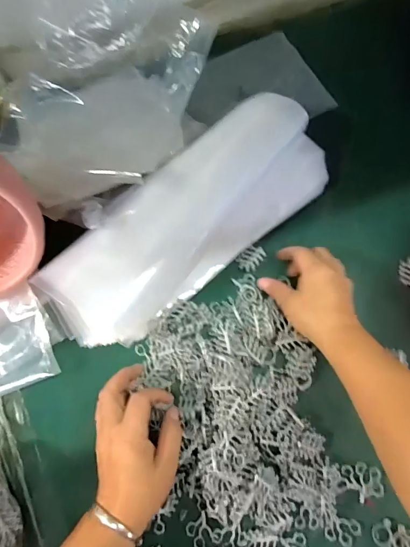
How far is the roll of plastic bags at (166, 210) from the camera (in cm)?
42.0
